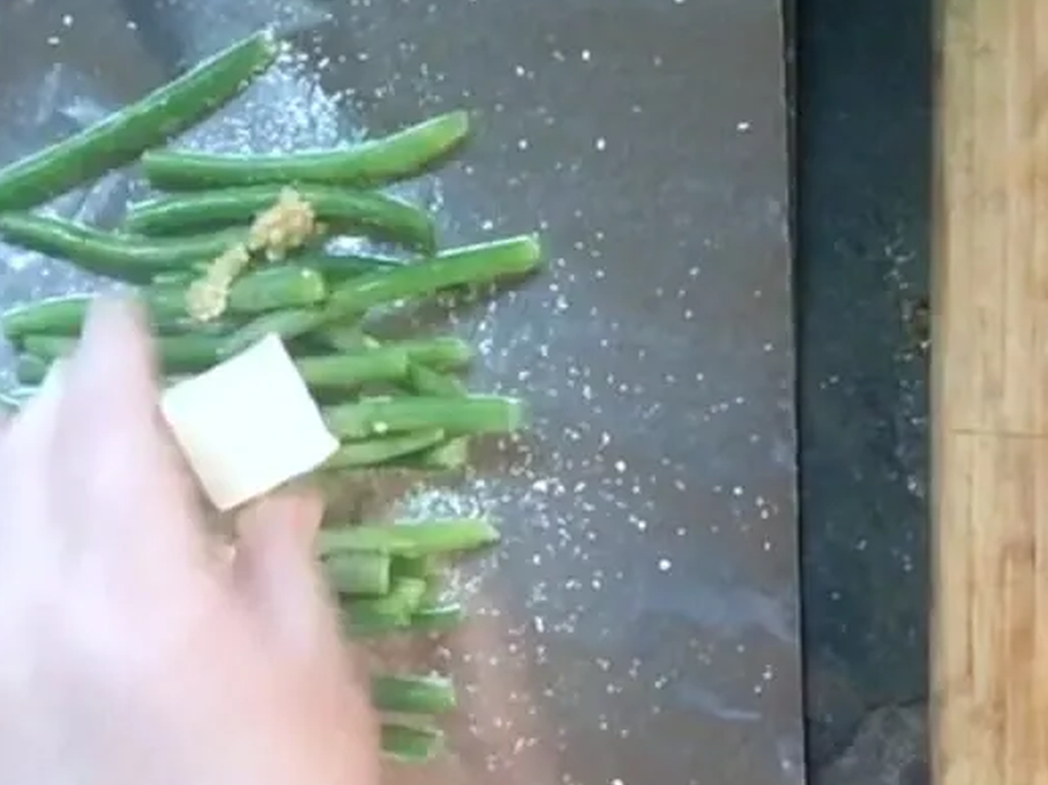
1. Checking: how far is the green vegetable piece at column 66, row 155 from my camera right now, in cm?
83.2cm
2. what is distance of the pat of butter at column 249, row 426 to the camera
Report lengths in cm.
81.9cm
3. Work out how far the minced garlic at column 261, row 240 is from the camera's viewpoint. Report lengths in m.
0.827m
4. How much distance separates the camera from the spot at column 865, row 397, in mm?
838mm
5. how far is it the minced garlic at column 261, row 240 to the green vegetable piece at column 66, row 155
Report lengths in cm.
4.7cm
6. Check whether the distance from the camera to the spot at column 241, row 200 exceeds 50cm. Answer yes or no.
Yes
